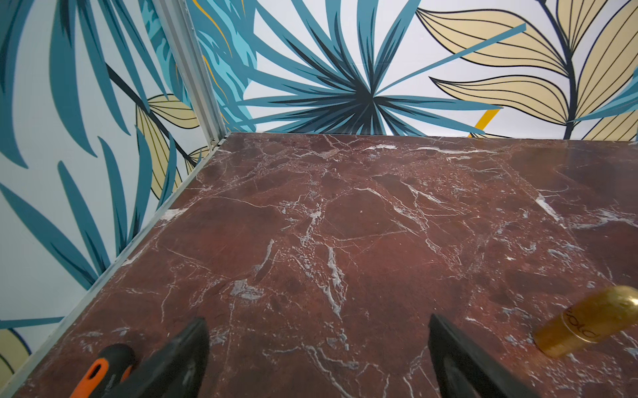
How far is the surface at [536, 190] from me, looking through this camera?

about 28.6 cm

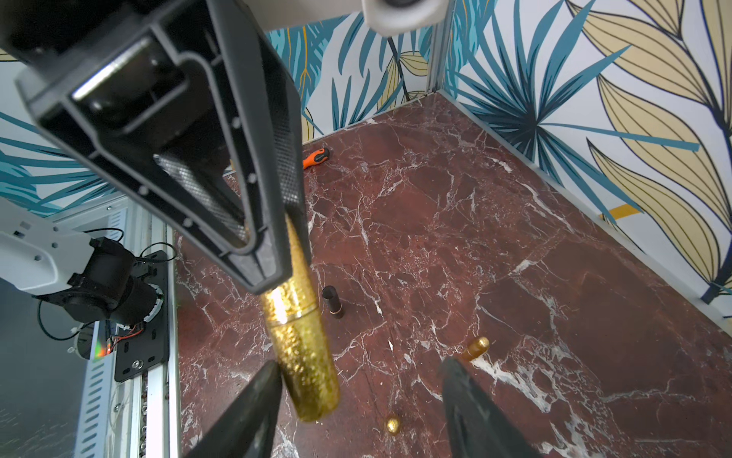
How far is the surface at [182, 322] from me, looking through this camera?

about 42.1 cm

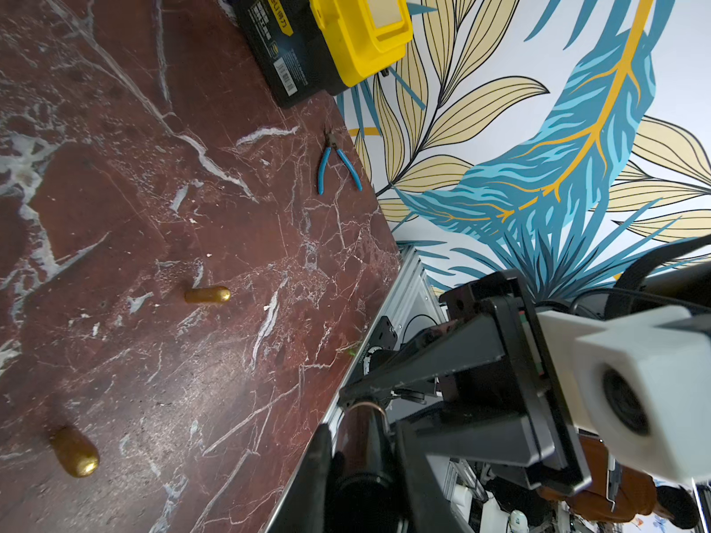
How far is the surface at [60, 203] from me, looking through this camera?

about 26.5 cm

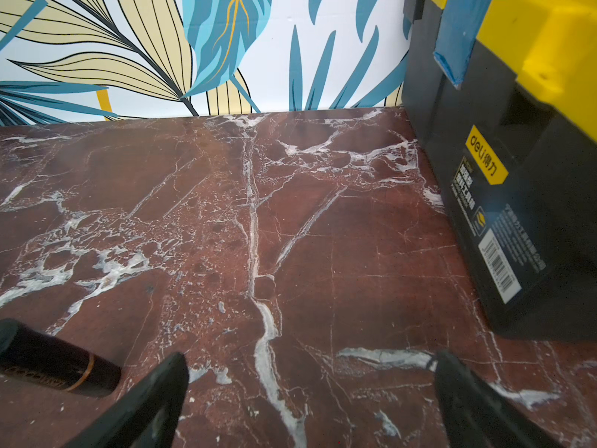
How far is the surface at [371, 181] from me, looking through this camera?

about 27.5 cm

